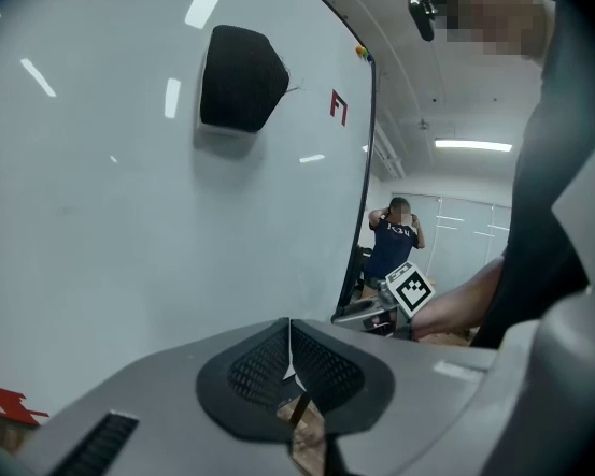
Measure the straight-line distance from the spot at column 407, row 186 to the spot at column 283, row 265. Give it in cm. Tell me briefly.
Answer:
My estimate is 395.9 cm.
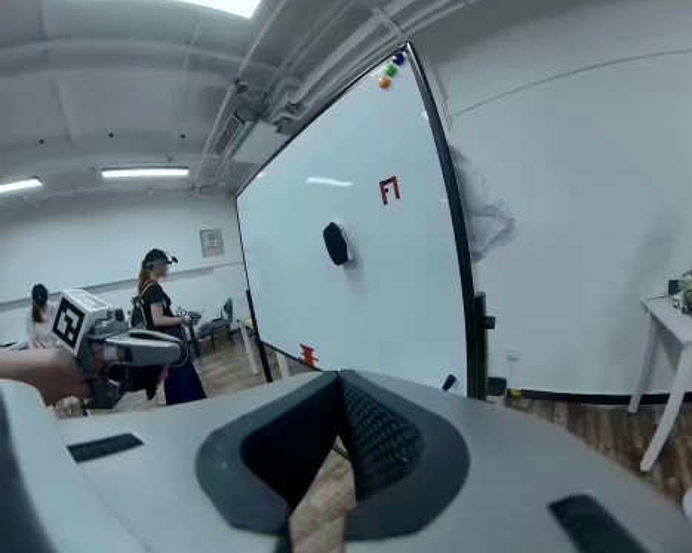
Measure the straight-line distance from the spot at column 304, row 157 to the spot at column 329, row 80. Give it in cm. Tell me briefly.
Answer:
My estimate is 202.8 cm.
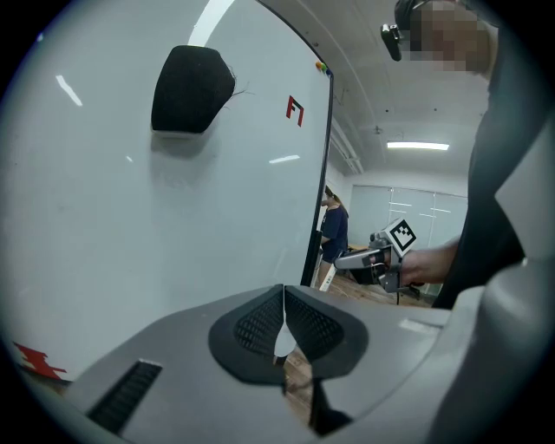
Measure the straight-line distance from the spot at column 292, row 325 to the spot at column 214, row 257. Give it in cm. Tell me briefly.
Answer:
My estimate is 13.3 cm.
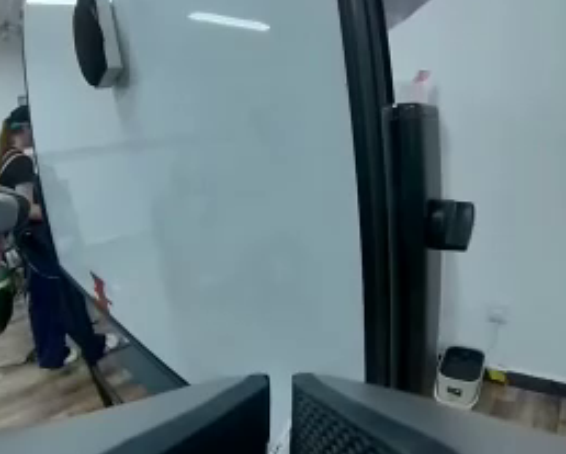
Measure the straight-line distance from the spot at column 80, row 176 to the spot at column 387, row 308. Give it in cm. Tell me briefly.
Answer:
My estimate is 60.6 cm.
